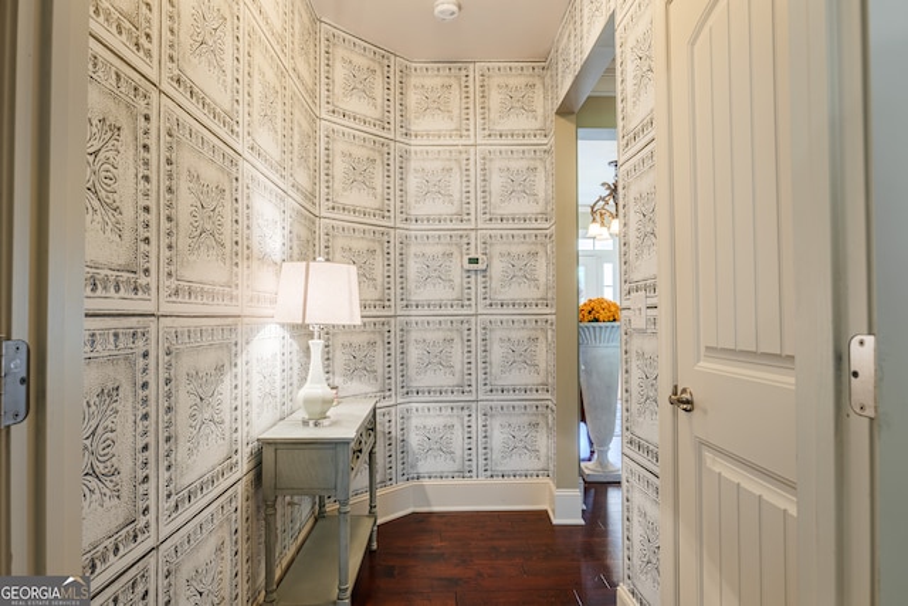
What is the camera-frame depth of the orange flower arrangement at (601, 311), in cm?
339.8
